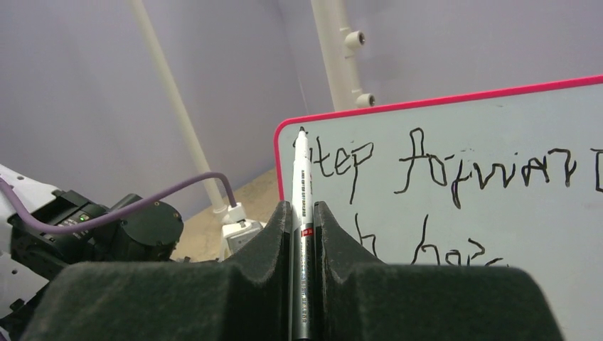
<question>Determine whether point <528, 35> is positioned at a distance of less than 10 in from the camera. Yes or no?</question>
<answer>no</answer>
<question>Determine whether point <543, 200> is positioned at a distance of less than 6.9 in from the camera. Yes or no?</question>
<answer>no</answer>
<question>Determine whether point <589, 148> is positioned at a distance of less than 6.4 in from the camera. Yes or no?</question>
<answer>no</answer>
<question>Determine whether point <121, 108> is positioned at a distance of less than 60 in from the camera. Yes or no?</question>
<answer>yes</answer>
